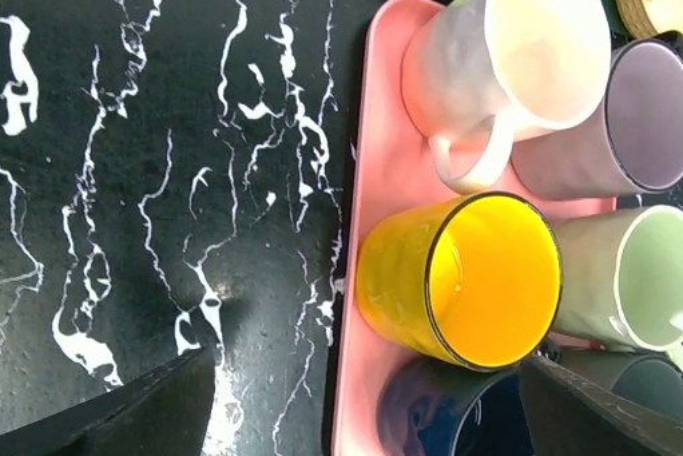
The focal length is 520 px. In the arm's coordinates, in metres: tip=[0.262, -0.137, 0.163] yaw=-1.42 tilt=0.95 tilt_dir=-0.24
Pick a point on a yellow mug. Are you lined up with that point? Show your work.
Yellow mug: at (459, 276)
Where the gripper would land, going straight down: (239, 324)
Gap right in the image ≈ 0.135 m
Gap up in the image ≈ 0.030 m
Image right, in the arm's axes = (cos(yaw), sin(yaw)) = (cos(-1.42), sin(-1.42)) = (0.150, -0.989)
Image up, in the arm's axes = (-sin(yaw), cos(yaw)) = (0.989, 0.150)
Move = gap right · image right + gap up · image up = 0.135 · (0.150, -0.989) + 0.030 · (0.989, 0.150) = (0.050, -0.129) m
Goal = tip + move = (0.262, -0.137) + (0.050, -0.129) = (0.312, -0.266) m
Length of the move = √(0.050² + (-0.129)²) = 0.138 m
Lined up (within 0.02 m)? 0.138 ≥ 0.02, so no
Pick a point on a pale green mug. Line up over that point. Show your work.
Pale green mug: at (634, 264)
Where the gripper would land, going straight down: (239, 324)
Gap right in the image ≈ 0.252 m
Gap up in the image ≈ 0.041 m
Image right, in the arm's axes = (cos(yaw), sin(yaw)) = (cos(-1.42), sin(-1.42)) = (0.150, -0.989)
Image up, in the arm's axes = (-sin(yaw), cos(yaw)) = (0.989, 0.150)
Move = gap right · image right + gap up · image up = 0.252 · (0.150, -0.989) + 0.041 · (0.989, 0.150) = (0.078, -0.243) m
Goal = tip + move = (0.262, -0.137) + (0.078, -0.243) = (0.340, -0.380) m
Length of the move = √(0.078² + (-0.243)²) = 0.255 m
Already lined up (within 0.02 m)? 0.255 ≥ 0.02, so no
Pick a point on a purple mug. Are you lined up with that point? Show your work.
Purple mug: at (634, 146)
Where the gripper would land, going straight down: (239, 324)
Gap right in the image ≈ 0.206 m
Gap up in the image ≈ 0.106 m
Image right, in the arm's axes = (cos(yaw), sin(yaw)) = (cos(-1.42), sin(-1.42)) = (0.150, -0.989)
Image up, in the arm's axes = (-sin(yaw), cos(yaw)) = (0.989, 0.150)
Move = gap right · image right + gap up · image up = 0.206 · (0.150, -0.989) + 0.106 · (0.989, 0.150) = (0.136, -0.188) m
Goal = tip + move = (0.262, -0.137) + (0.136, -0.188) = (0.398, -0.325) m
Length of the move = √(0.136² + (-0.188)²) = 0.232 m
Lined up (within 0.02 m)? 0.232 ≥ 0.02, so no
